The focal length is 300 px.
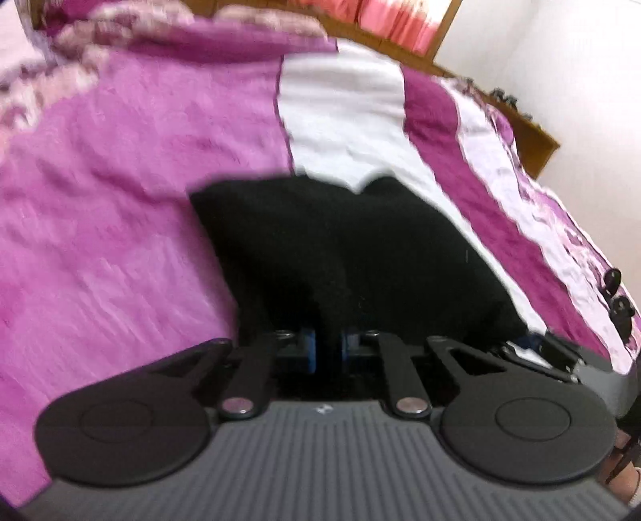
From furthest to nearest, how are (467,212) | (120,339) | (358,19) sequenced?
1. (358,19)
2. (467,212)
3. (120,339)

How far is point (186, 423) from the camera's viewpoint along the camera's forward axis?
0.169 feet

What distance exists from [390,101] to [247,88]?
320mm

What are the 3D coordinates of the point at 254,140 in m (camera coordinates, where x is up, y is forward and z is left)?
(0.141, 0.370, 0.094)

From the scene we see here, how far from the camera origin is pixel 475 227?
45.0cm

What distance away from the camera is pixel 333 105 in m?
0.577

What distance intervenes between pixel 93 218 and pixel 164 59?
21.86 inches

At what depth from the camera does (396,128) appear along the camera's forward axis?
0.611 metres

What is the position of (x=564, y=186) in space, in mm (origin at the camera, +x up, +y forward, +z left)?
(459, 1681, -1802)

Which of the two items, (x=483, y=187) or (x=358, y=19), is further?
(x=358, y=19)

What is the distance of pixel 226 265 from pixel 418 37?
110.37 inches

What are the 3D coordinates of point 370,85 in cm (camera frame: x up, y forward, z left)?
(36.9, 60.4, -10.1)

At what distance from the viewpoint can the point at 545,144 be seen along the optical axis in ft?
5.881

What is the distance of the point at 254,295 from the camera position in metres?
0.165

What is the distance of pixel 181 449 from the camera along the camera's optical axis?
0.044m

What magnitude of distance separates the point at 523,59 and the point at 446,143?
8.572 ft

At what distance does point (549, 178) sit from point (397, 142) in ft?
6.795

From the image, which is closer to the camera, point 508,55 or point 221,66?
point 221,66

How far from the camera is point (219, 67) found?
555mm

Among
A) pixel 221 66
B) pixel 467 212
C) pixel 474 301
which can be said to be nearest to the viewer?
pixel 474 301

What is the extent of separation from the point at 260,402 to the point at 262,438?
0.011 m

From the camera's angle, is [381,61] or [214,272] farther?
[381,61]

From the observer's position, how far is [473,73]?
2.366 m
